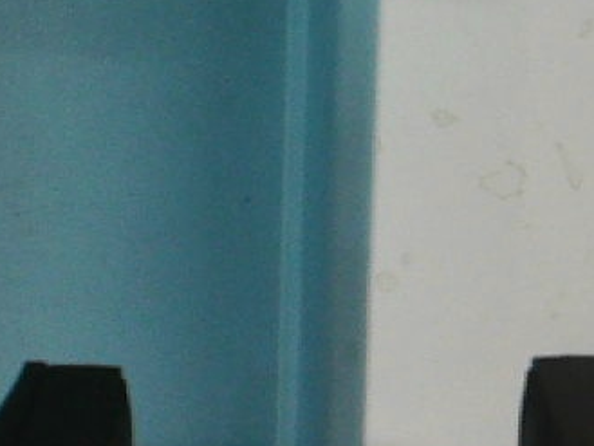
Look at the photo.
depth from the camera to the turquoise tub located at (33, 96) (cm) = 19.0
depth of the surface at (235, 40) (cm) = 19.1
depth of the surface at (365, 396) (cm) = 21.2
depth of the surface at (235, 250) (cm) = 19.5
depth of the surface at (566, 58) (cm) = 20.2
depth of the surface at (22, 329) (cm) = 19.5
